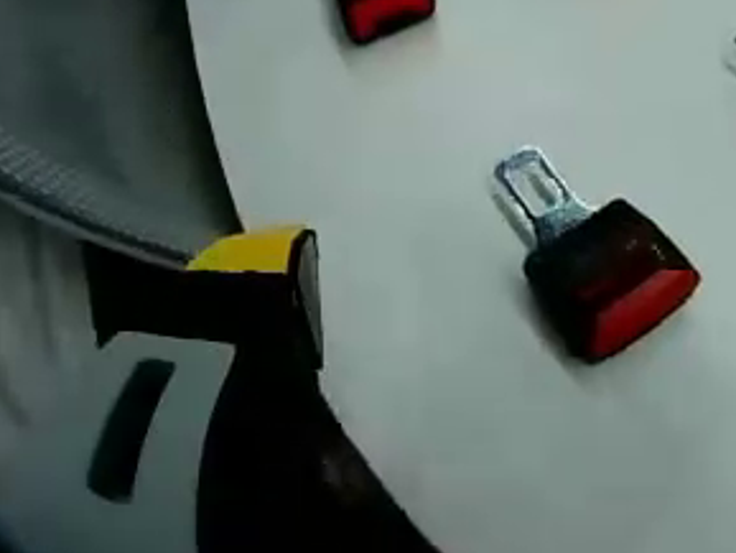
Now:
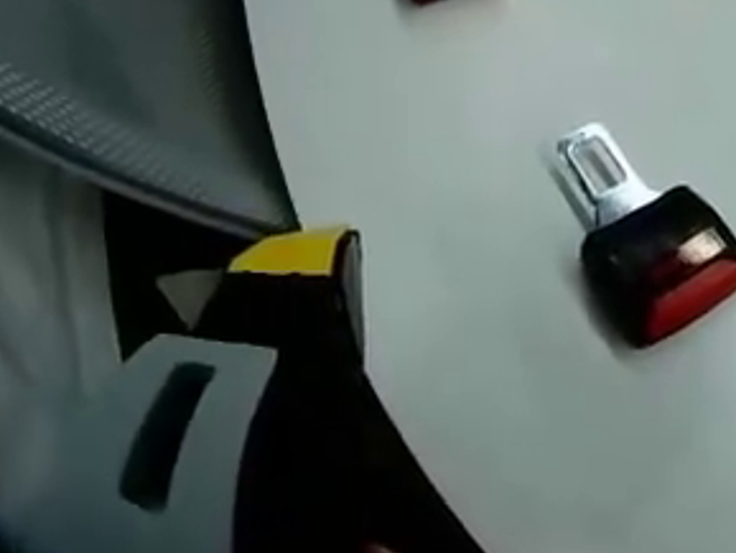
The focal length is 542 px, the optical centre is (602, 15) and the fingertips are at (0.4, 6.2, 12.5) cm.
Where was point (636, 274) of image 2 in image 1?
[580, 290]
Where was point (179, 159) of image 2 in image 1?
[149, 213]
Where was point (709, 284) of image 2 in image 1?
[652, 295]
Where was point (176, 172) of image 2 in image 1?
[147, 223]
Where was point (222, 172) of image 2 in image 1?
[188, 224]
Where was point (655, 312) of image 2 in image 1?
[601, 326]
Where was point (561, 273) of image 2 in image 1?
[508, 294]
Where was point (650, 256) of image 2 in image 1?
[593, 271]
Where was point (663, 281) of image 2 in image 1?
[606, 295]
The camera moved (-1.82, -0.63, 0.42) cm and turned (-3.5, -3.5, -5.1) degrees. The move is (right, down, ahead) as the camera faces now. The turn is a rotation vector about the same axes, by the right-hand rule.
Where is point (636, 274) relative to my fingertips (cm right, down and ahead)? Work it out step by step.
Same point in image 1: (580, 290)
Lens distortion: too large to triangulate
Depth ≈ 17.3 cm
Right of the camera ≈ 1.2 cm
Down from the camera ≈ 9.0 cm
From the fingertips = (right, down, depth) - fingertips = (1.2, 9.0, 17.3) - (0.4, 6.2, 12.5) = (0.8, 2.8, 4.8) cm
Would closing now pinch that exact spot? no
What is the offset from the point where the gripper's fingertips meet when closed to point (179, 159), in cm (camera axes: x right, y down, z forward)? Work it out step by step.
Same point in image 1: (149, 213)
Lens distortion: too large to triangulate
Depth ≈ 16.0 cm
Right of the camera ≈ -16.7 cm
Down from the camera ≈ 5.7 cm
From the fingertips = (right, down, depth) - fingertips = (-16.7, 5.7, 16.0) - (0.4, 6.2, 12.5) = (-17.1, -0.5, 3.5) cm
Would closing now pinch that exact spot? no
